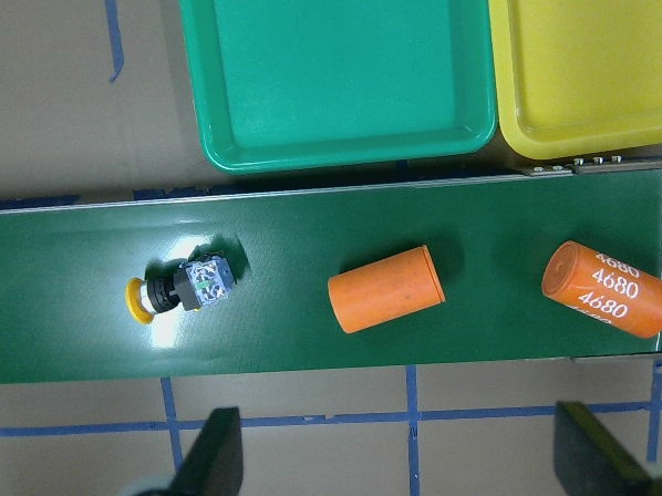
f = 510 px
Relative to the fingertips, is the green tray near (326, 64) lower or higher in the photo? The green tray near (326, 64) is higher in the photo.
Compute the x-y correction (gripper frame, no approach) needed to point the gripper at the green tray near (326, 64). Move the gripper 3.9 cm left and 16.8 cm up.
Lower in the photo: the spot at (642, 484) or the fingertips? In the photo, the spot at (642, 484) appears lower than the fingertips.
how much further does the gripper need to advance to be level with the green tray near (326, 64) Roughly 30.4 cm ahead of the tips.
